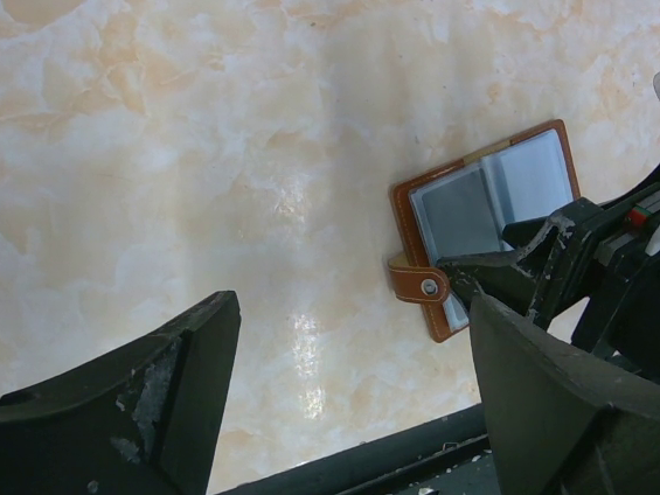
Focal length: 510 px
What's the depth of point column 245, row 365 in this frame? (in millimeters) about 264 millimeters
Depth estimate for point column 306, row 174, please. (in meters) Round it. about 0.27 meters
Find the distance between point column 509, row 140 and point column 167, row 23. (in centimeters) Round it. about 22 centimeters
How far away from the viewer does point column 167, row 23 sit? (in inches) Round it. about 9 inches
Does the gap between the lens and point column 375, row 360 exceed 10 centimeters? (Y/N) Y
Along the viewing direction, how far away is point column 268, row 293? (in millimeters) about 267 millimeters
